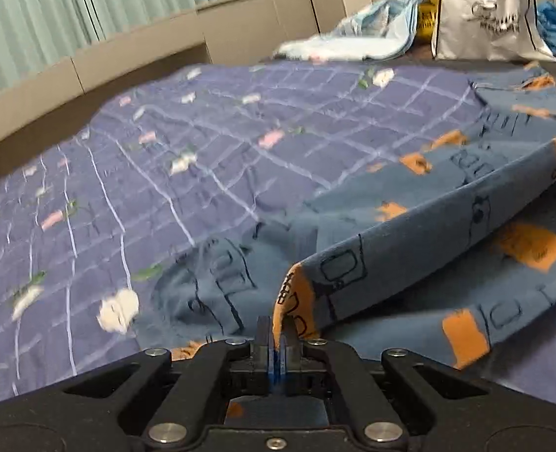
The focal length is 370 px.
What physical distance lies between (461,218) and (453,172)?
8.8cm

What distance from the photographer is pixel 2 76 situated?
1506 mm

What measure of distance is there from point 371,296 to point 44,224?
0.518 meters

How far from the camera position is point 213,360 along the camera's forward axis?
0.093 meters

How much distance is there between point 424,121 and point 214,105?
43.6 cm

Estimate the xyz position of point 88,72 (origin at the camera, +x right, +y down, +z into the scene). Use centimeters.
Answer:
(-87.5, -71.8, 143.9)

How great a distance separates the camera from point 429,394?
0.069m

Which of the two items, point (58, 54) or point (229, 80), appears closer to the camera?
point (229, 80)

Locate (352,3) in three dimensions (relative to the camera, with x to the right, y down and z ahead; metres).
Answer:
(0.475, -1.426, 2.008)

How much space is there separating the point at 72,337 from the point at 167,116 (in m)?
0.609

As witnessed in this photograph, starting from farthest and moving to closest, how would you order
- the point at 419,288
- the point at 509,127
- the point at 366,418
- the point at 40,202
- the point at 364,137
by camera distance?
the point at 40,202 → the point at 364,137 → the point at 509,127 → the point at 419,288 → the point at 366,418

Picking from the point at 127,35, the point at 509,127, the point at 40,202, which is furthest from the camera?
the point at 127,35

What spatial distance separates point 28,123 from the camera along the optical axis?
1358mm

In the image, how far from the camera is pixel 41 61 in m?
1.611

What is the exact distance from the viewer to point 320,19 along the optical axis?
2.015m

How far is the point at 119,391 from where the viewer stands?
7.0 centimetres

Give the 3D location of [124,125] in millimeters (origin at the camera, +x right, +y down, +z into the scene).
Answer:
(-404, -267, 885)

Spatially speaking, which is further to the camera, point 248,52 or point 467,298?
point 248,52

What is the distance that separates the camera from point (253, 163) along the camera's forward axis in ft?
1.385

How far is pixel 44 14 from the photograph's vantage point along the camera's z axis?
4.956 feet

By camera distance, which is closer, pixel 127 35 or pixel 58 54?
pixel 127 35

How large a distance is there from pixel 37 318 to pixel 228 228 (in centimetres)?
20.9

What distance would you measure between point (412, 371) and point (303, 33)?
2.249 metres
